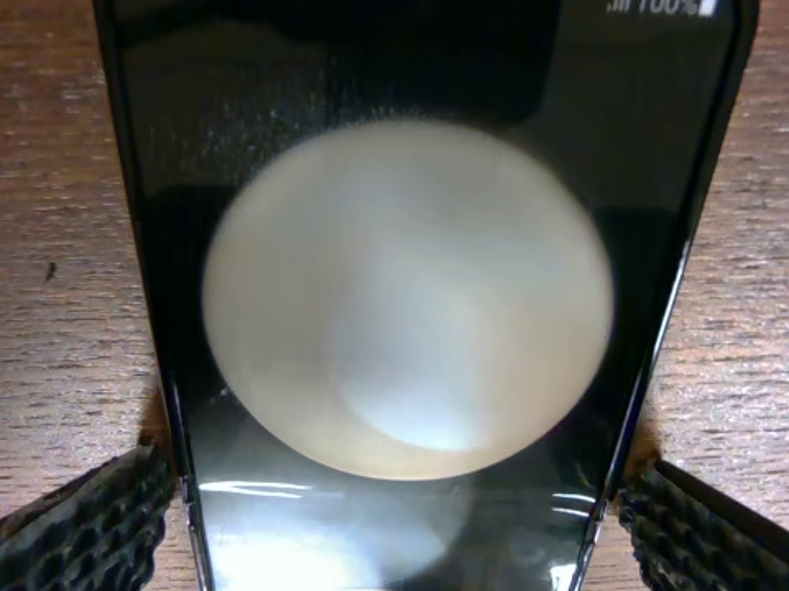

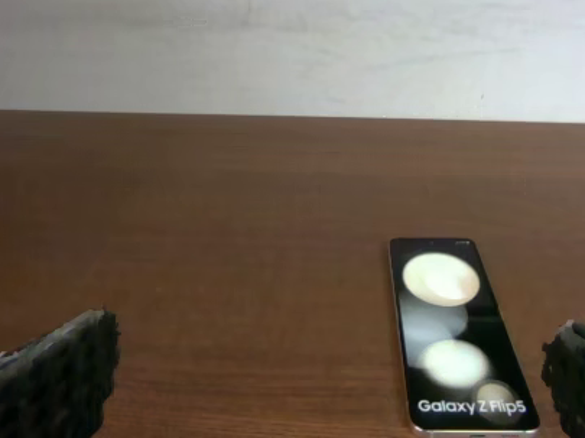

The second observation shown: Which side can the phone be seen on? right
